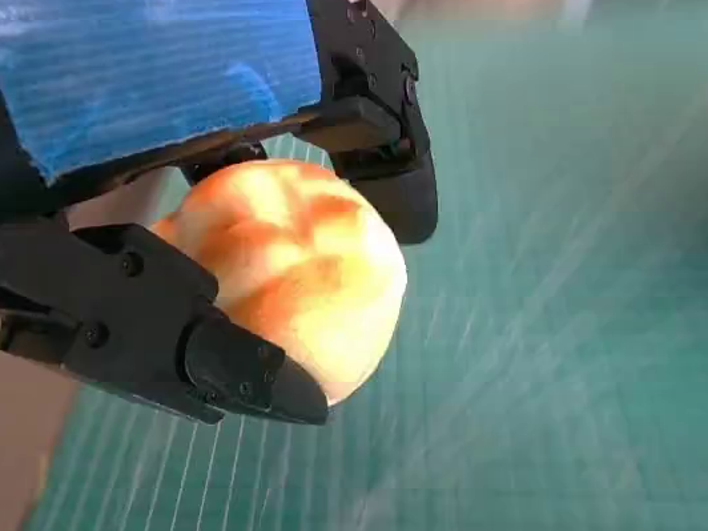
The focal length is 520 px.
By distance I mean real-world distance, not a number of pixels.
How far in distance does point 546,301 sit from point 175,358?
212 millimetres

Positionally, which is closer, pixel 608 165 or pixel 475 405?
pixel 475 405

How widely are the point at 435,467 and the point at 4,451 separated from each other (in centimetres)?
18.5

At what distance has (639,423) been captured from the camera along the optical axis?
0.214m

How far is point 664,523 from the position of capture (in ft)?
0.618

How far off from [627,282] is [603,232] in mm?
36

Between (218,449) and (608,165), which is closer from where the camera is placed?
(218,449)

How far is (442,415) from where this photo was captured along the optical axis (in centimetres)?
22.2

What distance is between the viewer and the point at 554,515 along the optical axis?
19.2 centimetres

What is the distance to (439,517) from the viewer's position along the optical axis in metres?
0.194

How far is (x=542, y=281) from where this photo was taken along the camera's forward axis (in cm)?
26.7

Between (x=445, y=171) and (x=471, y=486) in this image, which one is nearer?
(x=471, y=486)

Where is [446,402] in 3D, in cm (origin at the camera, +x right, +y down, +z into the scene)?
(3.9, 5.8, 22.5)

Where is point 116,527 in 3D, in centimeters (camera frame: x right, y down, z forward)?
(-9.2, 10.1, 19.8)

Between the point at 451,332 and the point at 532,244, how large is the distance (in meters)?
0.075

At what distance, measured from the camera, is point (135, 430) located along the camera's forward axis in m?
0.226

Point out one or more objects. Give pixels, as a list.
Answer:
- round bread (284, 274)

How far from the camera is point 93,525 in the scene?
7.82 inches
